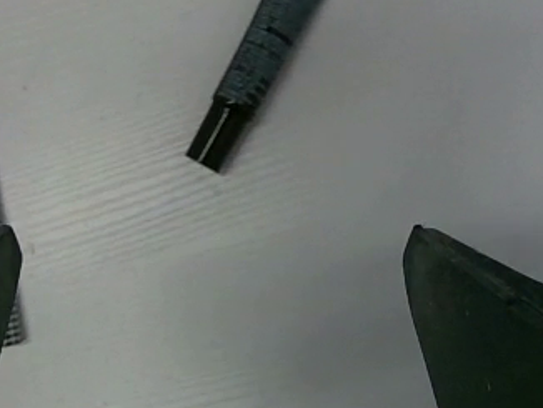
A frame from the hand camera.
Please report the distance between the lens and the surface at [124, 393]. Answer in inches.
10.3

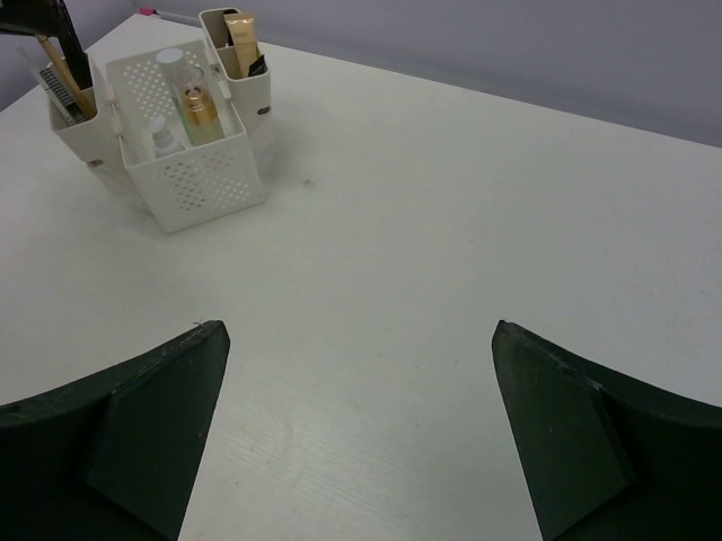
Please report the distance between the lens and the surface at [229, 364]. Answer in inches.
16.0

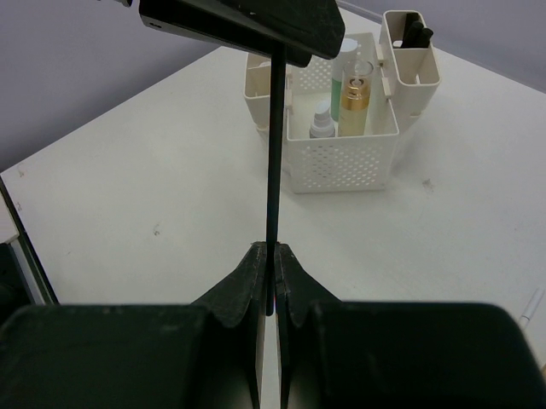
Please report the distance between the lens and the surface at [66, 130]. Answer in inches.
24.1

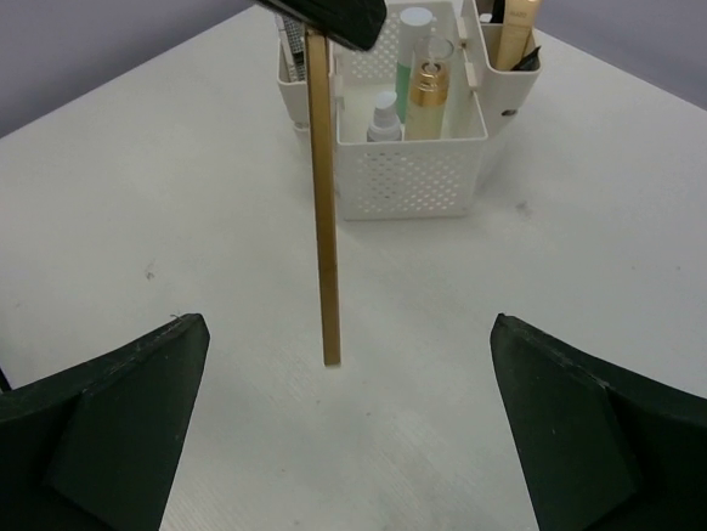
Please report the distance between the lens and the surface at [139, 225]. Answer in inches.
18.2

